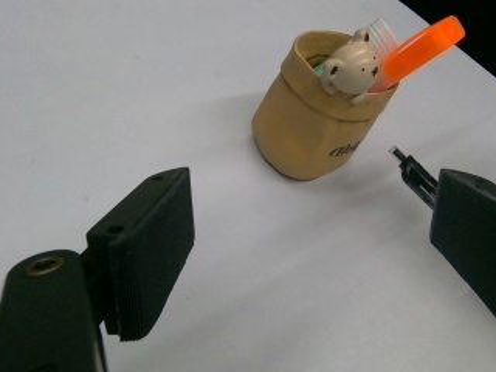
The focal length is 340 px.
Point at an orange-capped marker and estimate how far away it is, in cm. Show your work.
Location: (442, 34)
Opposite edges: (406, 42), (421, 65)
Apparent span = sqrt((421 - 406)^2 + (65 - 42)^2) = 27 px
Actual span ≈ 1.5 cm
Distance from the camera = focal length * actual span / apparent span = 340 * 1.5 / 27 = 18.9 cm
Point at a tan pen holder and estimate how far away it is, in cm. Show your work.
Location: (310, 127)
Opposite edges: (276, 78), (363, 137)
Apparent span = sqrt((363 - 276)^2 + (137 - 78)^2) = 105 px
Actual span ≈ 6.9 cm
Distance from the camera = focal length * actual span / apparent span = 340 * 6.9 / 105 = 22.3 cm
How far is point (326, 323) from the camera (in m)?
0.184
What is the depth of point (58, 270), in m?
0.065
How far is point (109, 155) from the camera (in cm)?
20.4
